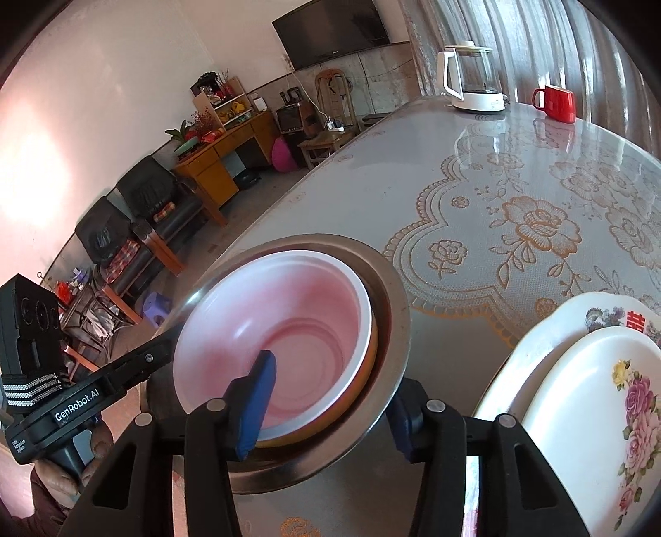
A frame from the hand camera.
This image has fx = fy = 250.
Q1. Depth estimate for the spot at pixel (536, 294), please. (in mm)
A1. 138 millimetres

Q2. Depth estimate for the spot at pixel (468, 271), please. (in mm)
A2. 173 millimetres

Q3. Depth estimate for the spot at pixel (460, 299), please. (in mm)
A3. 162 millimetres

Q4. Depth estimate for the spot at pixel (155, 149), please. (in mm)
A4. 1963 millimetres

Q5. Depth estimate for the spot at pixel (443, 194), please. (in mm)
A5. 240 millimetres

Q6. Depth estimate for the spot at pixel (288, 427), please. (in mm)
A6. 82 millimetres

